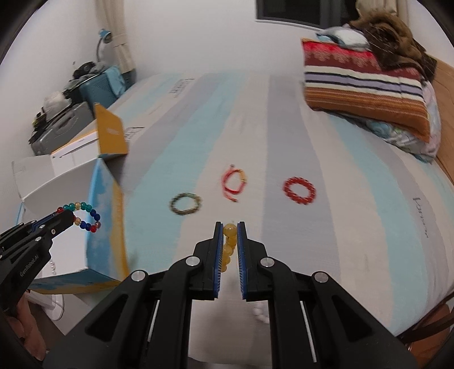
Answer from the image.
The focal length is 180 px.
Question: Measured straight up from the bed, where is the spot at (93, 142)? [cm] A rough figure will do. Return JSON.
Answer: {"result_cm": 7}

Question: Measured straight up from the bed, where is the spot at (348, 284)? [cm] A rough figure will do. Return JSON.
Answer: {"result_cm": 0}

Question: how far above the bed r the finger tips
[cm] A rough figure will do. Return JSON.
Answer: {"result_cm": 16}

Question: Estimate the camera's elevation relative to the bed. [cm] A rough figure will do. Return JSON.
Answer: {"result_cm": 28}

